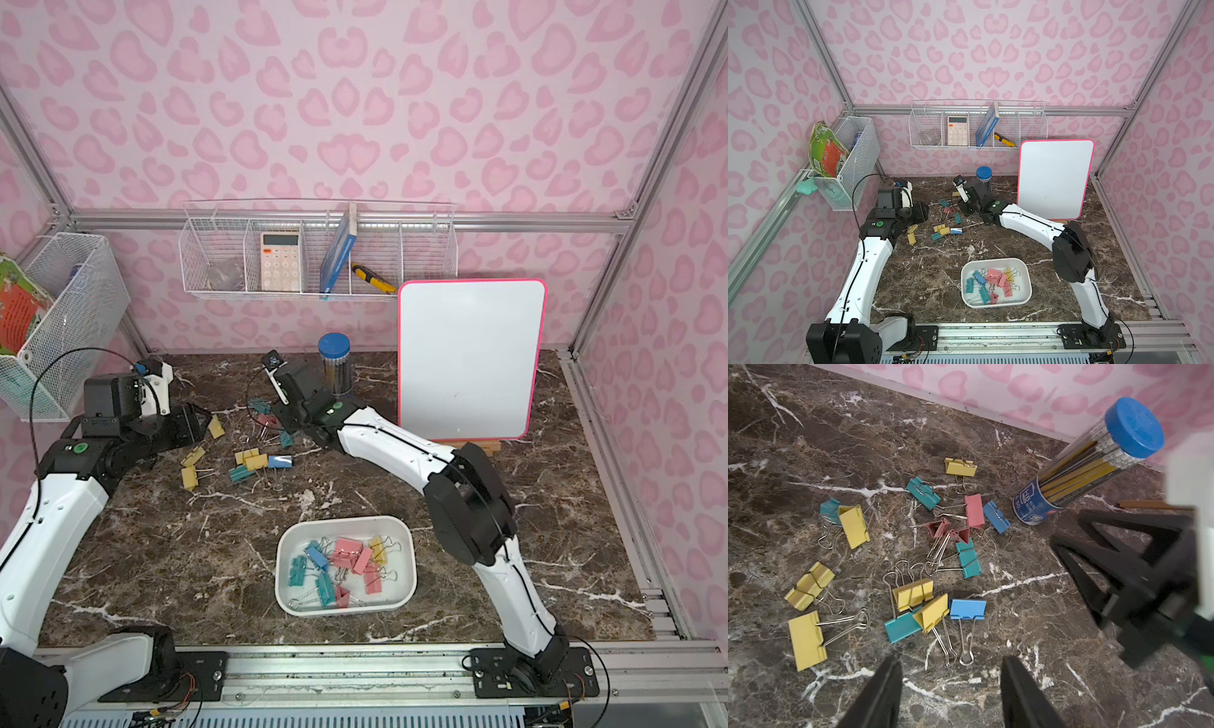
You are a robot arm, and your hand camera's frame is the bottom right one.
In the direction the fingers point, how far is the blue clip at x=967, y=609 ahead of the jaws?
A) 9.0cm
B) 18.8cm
B
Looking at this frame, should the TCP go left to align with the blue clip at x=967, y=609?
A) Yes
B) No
B
